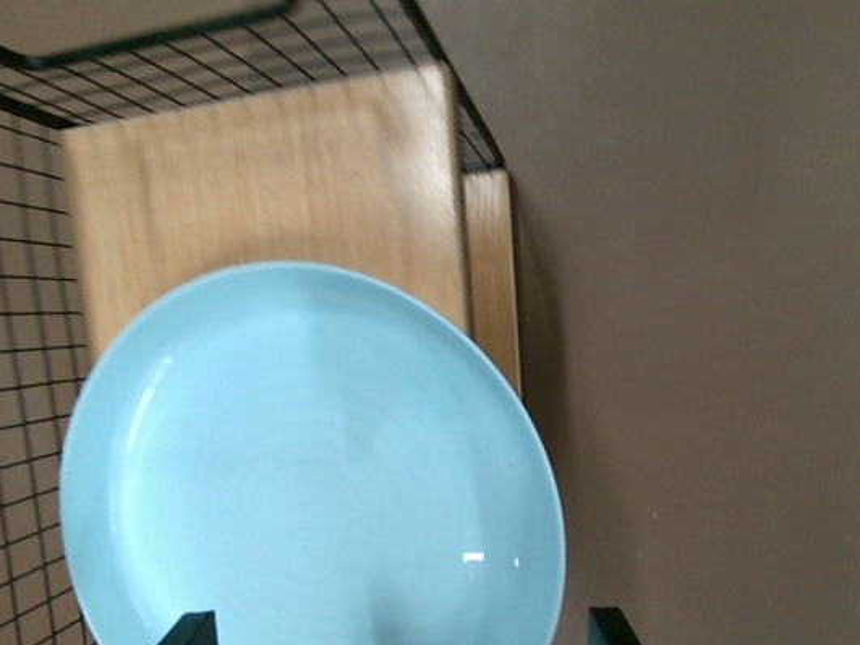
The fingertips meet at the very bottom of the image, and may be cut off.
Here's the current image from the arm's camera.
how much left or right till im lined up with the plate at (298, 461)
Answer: 39 millimetres left.
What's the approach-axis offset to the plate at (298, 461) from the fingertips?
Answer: Approximately 56 millimetres.
